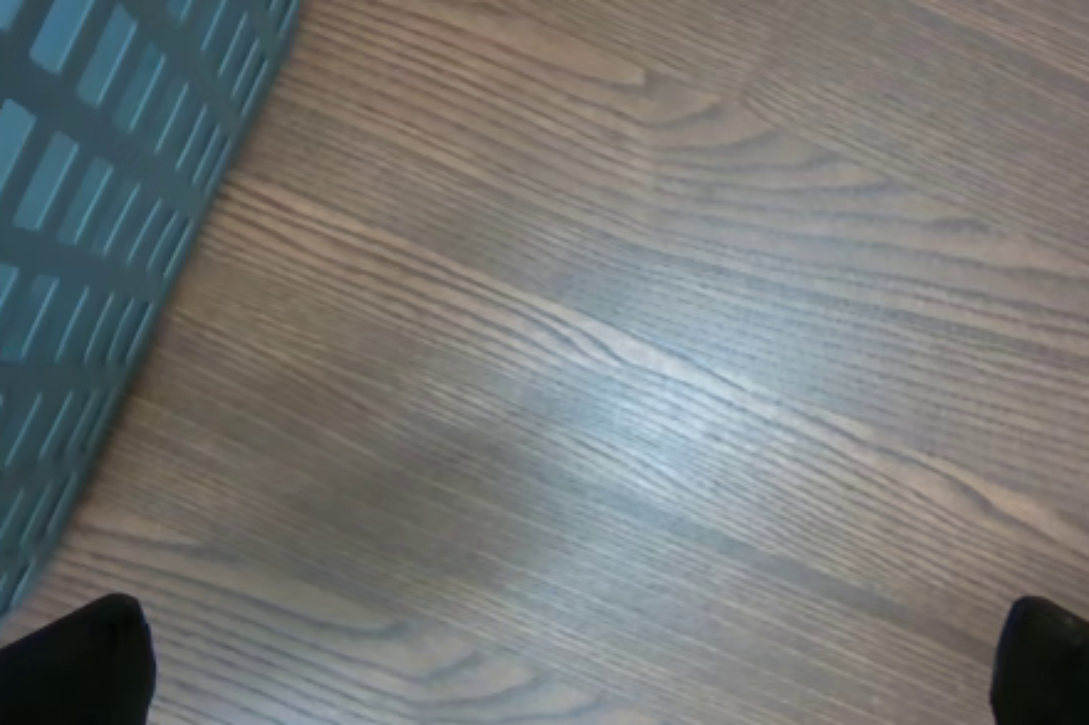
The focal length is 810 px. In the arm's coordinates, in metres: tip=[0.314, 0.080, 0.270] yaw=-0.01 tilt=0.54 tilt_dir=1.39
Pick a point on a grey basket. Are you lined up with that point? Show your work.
Grey basket: pixel (25, 55)
Going straight down, the gripper lands at: (496, 477)
Error right in the picture: about -0.111 m
Error up in the picture: about 0.105 m
Picture right, in the arm's axes = (cos(yaw), sin(yaw)) = (cos(-0.01), sin(-0.01)) = (1.000, -0.010)
Picture up, in the arm's axes = (-sin(yaw), cos(yaw)) = (0.010, 1.000)
Move = error right * picture right + error up * picture up = -0.111 * (1.000, -0.010) + 0.105 * (0.010, 1.000) = (-0.110, 0.106) m
New position = tip + move = (0.314, 0.080) + (-0.110, 0.106) = (0.204, 0.186) m
Length of the move = sqrt((-0.110)^2 + 0.106^2) = 0.153 m
Lined up (within 0.02 m)? 0.153 >= 0.02, so no
